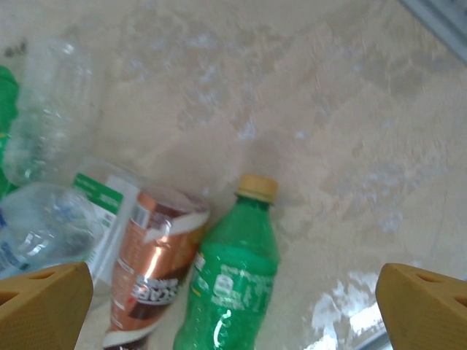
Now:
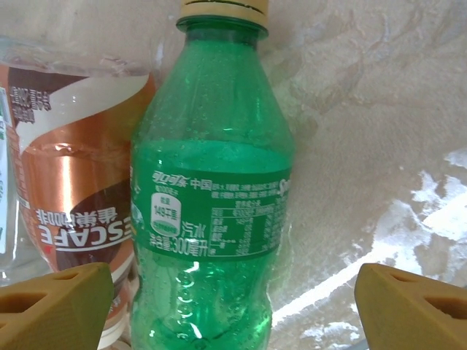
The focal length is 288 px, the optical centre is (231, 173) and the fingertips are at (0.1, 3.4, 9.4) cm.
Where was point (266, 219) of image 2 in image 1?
[267, 294]
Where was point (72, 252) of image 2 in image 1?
[146, 303]
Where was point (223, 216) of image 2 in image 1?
[250, 290]
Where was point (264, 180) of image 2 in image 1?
[268, 274]
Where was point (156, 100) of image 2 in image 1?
[219, 228]
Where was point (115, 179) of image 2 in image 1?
[182, 263]
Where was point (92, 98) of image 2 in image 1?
[189, 222]
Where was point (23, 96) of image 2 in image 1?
[159, 217]
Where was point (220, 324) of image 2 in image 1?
out of view
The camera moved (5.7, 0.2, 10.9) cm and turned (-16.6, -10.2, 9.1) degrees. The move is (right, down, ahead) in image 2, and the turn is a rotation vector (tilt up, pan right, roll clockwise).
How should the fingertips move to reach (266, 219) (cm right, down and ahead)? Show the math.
Match in image 1: (267, 294)
Lens distortion: small
With the camera's turn undone = (267, 294) rotated by (16.6, 10.2, -9.1) degrees = (328, 197)
Parallax in x = 328 − 266 = 62 px
Pixels from centre = 328 − 231 = 97 px
Depth = (focal length × move right − pixels from centre × move ahead) ÷ parallax = (288 × 5.7 − 97 × 10.9) ÷ 62 = (1641.6 − 1057.3) ÷ 62 = 584.3 ÷ 62 = 9.4 cm
Right of the camera = (x − centre x) × depth ÷ focal length = (266 − 231) × 9.4 ÷ 288 = 1.1 cm
Down from the camera = (y − centre y) × depth ÷ focal length = (219 − 173) × 9.4 ÷ 288 = 1.5 cm
From the fingertips = (right, down, depth) − fingertips = (1.1, 1.5, 9.4) − (0.1, 3.4, 9.4) = (1.0, -1.9, 0.0) cm
Would closing now pinch that exact spot? maybe
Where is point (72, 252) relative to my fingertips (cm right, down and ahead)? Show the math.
Match in image 1: (146, 303)
Lens distortion: small
With the camera's turn undone = (146, 303) rotated by (16.6, 10.2, -9.1) degrees = (217, 216)
Parallax in x = 217 − 72 = 145 px
Pixels from centre = 217 − 231 = -14 px
Depth = (focal length × move right − pixels from centre × move ahead) ÷ parallax = (288 × 5.7 − (-14) × 10.9) ÷ 145 = (1641.6 − (-152.6)) ÷ 145 = 1794.2 ÷ 145 = 12.4 cm
Right of the camera = (x − centre x) × depth ÷ focal length = (72 − 231) × 12.4 ÷ 288 = -6.8 cm
Down from the camera = (y − centre y) × depth ÷ focal length = (252 − 173) × 12.4 ÷ 288 = 3.4 cm
From the fingertips = (right, down, depth) − fingertips = (-6.8, 3.4, 12.4) − (0.1, 3.4, 9.4) = (-6.9, 0.0, 3.0) cm
Would closing now pinch that exact spot? no
